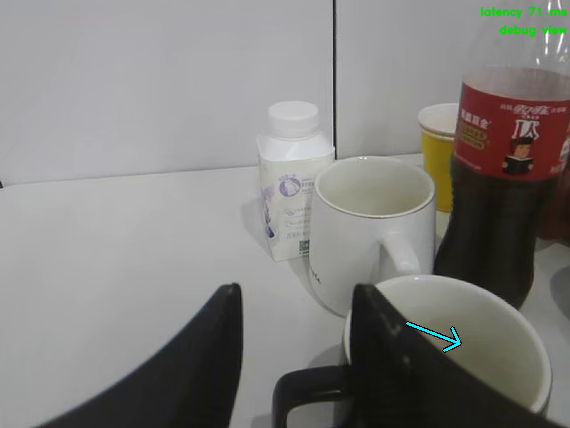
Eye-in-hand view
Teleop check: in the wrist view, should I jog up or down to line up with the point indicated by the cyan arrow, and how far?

Looks like 6.7 centimetres down.

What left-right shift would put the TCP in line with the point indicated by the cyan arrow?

About 8.1 centimetres right, I think.

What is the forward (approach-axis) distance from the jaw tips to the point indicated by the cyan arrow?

I'd say 7.7 centimetres.

